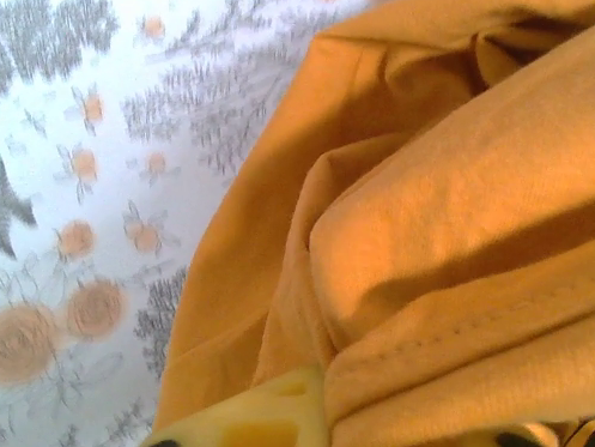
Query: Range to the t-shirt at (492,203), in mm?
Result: 62 mm
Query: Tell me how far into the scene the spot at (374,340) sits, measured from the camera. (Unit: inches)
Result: 2.6 in
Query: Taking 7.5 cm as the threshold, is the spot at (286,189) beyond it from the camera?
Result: yes
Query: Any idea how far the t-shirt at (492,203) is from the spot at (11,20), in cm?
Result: 33.9 cm
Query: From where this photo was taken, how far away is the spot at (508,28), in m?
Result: 0.097 m
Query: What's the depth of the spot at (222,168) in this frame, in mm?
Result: 255 mm
